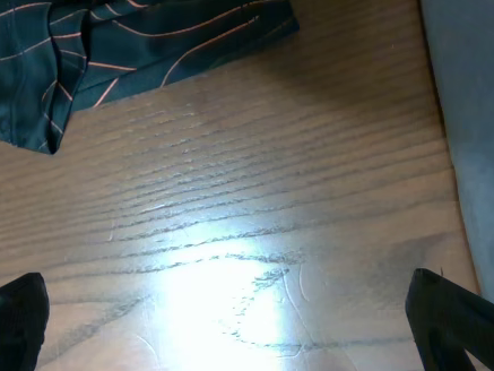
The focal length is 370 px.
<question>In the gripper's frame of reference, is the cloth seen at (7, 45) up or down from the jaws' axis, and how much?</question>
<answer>51 millimeters up</answer>
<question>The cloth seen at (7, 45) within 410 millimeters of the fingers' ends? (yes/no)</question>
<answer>yes</answer>
